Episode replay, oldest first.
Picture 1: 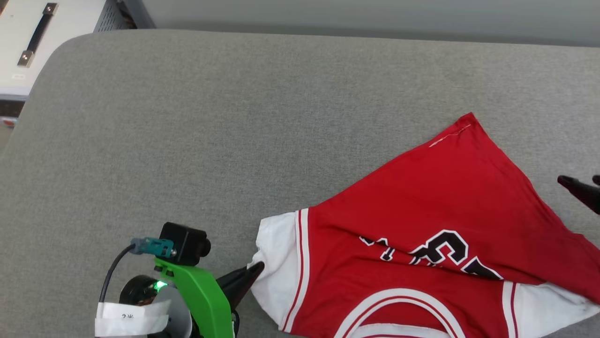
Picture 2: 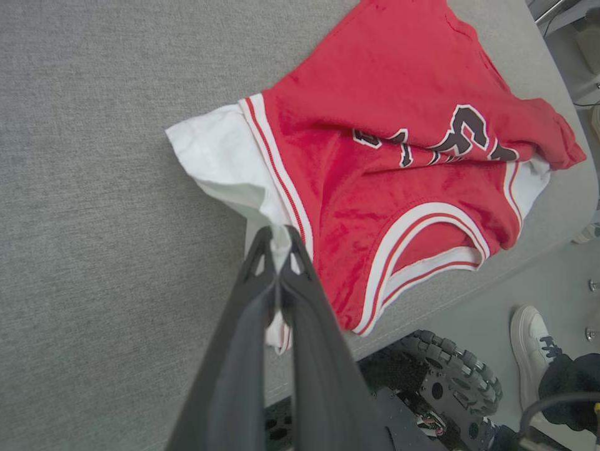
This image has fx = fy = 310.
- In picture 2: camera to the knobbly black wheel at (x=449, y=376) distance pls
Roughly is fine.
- 0.51 meters
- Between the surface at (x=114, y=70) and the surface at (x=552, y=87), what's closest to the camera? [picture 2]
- the surface at (x=114, y=70)
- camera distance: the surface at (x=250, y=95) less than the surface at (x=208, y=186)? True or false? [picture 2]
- false
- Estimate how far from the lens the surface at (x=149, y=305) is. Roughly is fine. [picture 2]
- 0.16 meters
